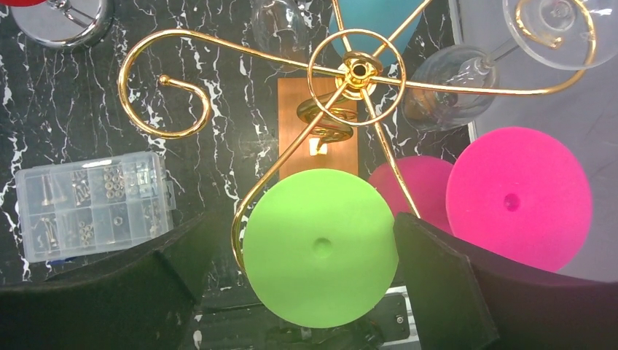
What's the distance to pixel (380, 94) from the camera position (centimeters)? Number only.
50.4

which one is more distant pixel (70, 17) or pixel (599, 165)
pixel (70, 17)

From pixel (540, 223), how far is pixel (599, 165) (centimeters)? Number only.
24.1

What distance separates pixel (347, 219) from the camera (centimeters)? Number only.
14.8

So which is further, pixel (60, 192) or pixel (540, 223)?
pixel (60, 192)

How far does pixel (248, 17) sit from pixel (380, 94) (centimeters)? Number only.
24.3

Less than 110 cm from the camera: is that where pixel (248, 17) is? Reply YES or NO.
YES.

